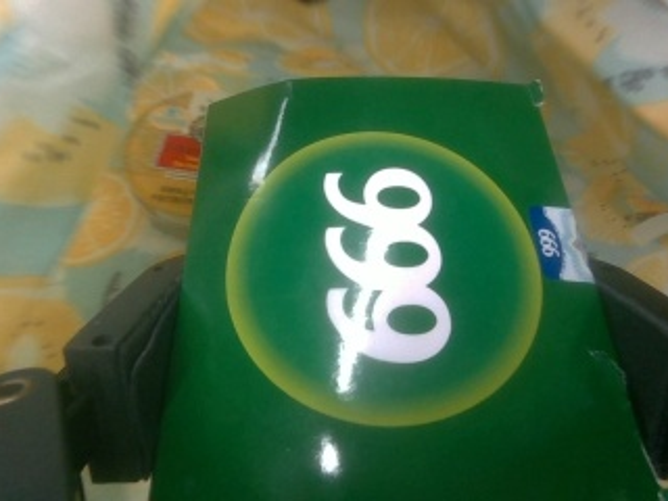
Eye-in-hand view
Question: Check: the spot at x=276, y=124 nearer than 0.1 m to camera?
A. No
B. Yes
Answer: B.

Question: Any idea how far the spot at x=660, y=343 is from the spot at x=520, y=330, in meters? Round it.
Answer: 0.02 m

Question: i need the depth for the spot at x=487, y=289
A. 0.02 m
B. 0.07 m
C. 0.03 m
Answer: B.

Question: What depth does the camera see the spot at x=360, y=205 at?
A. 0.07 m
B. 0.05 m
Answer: A.

